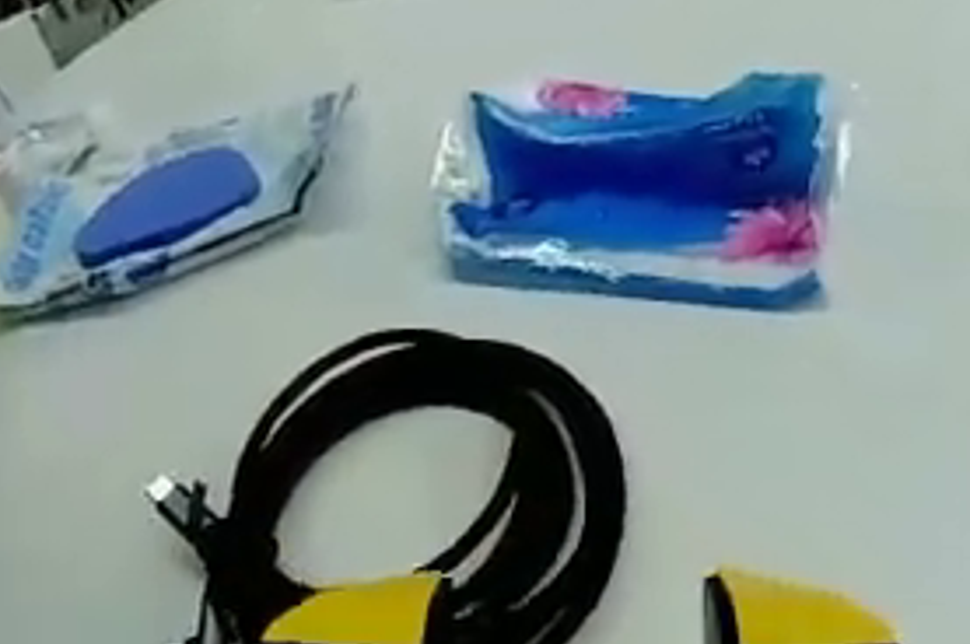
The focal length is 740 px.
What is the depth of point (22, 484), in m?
0.213
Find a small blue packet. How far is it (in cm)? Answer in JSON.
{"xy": [576, 183], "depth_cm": 25.9}
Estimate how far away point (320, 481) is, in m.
0.194
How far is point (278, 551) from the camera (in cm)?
17.4
